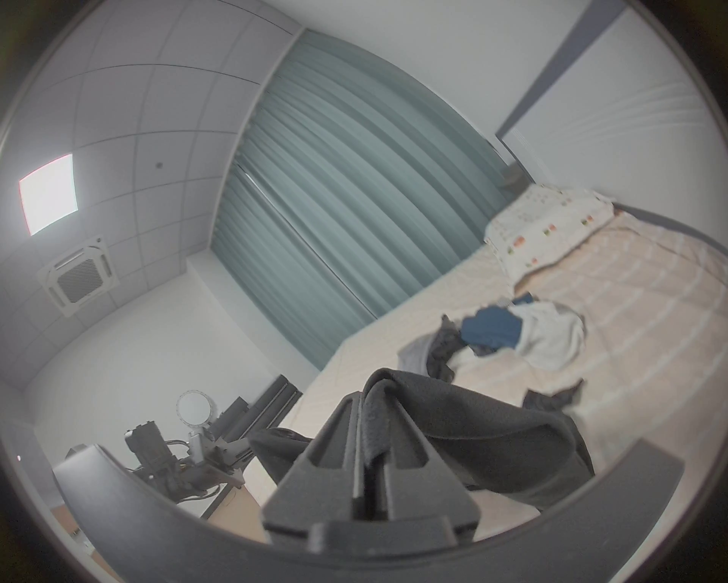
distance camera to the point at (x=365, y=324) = 212.3 centimeters.
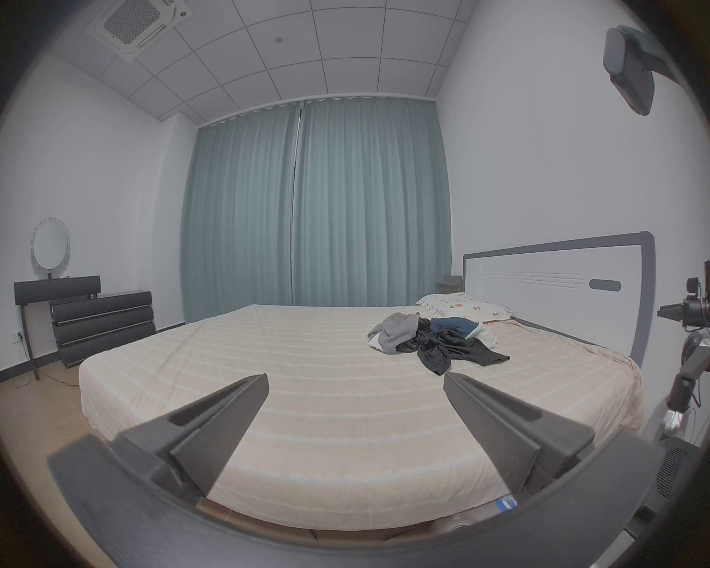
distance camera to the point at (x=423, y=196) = 187.4 centimeters.
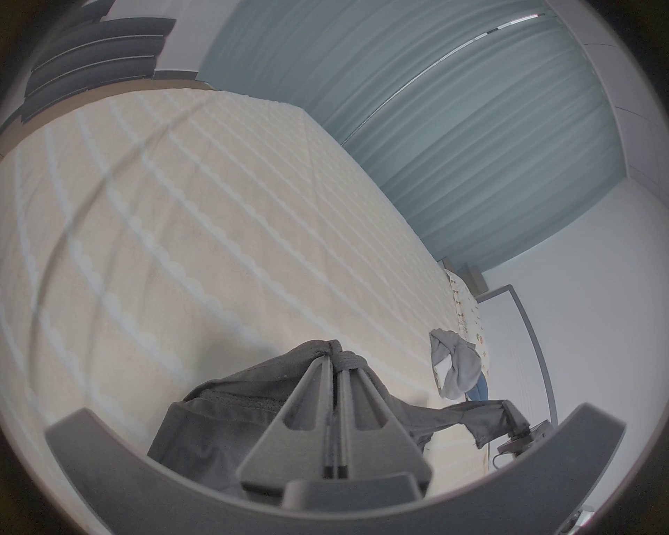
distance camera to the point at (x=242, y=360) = 17.1 centimeters.
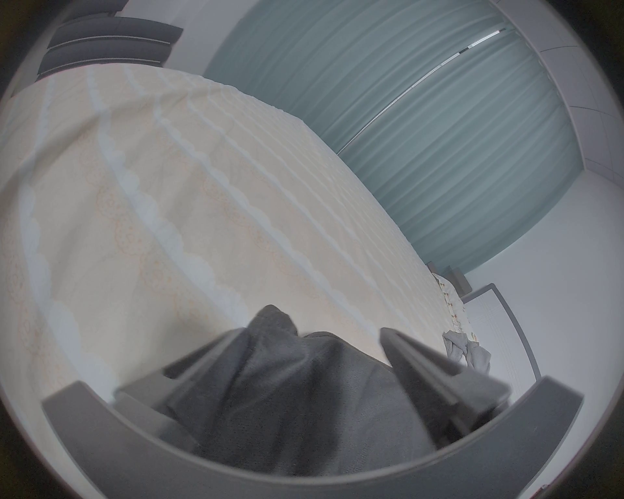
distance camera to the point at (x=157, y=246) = 7.3 centimeters.
